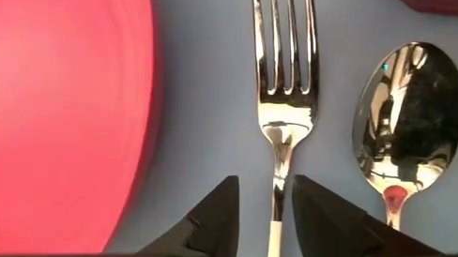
**Say how far the tool tip is from the fork. Give it in cm. No need to be exact.**
3

**Say how far the tool tip is from the spoon. Give it in cm. No need to be exact.**
5

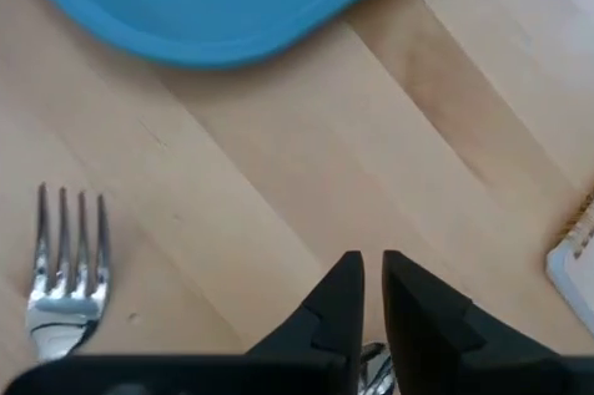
**Say how far the tool tip is from the fork seen at column 66, row 284. Give it in cm. No need to be exact.**
12

